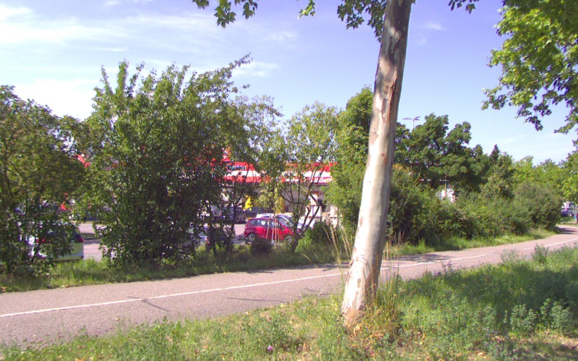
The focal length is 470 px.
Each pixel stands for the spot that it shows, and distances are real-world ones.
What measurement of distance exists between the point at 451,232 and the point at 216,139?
590 inches

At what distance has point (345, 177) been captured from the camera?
2102cm

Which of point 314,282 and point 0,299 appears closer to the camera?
point 0,299

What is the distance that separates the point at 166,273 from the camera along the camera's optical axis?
398 inches

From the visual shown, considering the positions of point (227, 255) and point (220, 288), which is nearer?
point (220, 288)

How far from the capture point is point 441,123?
36085 mm

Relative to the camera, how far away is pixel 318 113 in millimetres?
15485

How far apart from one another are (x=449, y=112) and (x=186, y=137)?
30.8 metres

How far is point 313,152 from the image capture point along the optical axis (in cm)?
1489

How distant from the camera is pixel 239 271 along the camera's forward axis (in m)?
11.2

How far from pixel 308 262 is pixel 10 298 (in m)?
8.18

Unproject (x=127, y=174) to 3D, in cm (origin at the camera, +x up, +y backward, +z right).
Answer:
(15, -1110, -388)

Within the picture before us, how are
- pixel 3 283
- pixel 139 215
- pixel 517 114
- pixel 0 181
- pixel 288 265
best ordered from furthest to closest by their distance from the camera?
pixel 517 114 → pixel 288 265 → pixel 139 215 → pixel 0 181 → pixel 3 283

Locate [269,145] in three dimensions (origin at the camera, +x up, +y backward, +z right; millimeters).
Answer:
(1025, -14398, -620)

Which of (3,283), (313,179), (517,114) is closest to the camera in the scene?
(3,283)

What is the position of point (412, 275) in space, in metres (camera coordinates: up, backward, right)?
(-2.13, -11.20, 2.84)

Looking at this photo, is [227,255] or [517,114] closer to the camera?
[227,255]

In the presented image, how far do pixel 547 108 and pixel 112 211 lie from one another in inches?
649

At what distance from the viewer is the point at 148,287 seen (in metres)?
8.47

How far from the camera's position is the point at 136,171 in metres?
11.3

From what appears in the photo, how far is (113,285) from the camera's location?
8.71 m

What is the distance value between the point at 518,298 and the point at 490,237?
1900cm

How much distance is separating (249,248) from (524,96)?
10859mm
